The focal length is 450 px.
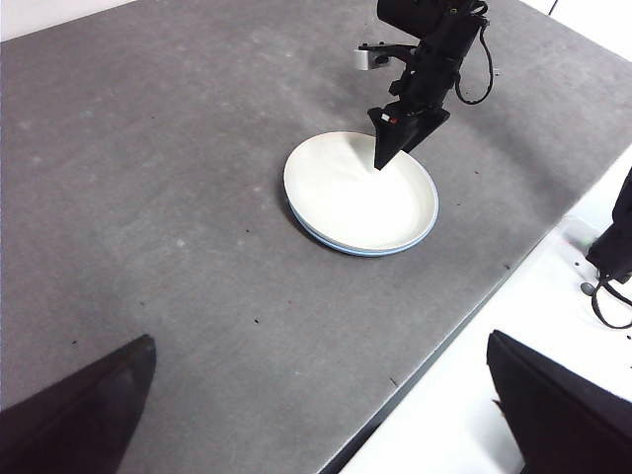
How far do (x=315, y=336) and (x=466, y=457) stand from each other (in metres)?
0.188

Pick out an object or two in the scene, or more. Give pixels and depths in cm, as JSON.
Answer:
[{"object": "plates", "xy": [336, 193], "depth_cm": 59.7}]

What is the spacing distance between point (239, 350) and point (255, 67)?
48.5cm

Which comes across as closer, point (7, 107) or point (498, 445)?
point (498, 445)

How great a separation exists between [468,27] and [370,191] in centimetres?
22.5

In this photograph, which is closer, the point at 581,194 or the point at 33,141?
the point at 33,141

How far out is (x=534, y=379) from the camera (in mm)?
97

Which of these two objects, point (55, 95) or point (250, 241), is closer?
point (250, 241)

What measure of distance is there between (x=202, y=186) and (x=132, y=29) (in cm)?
37.3

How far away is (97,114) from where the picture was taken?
2.101 feet

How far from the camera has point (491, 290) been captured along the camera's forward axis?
1.807 feet

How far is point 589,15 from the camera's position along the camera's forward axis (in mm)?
970

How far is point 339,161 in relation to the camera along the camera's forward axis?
2.051 feet

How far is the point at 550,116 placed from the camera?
0.760m

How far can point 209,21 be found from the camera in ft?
2.634

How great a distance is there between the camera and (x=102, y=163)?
0.590m

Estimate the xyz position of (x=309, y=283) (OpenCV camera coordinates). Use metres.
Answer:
(-0.016, 0.054, 0.523)

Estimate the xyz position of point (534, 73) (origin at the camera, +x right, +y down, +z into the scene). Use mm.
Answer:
(388, -301, 827)
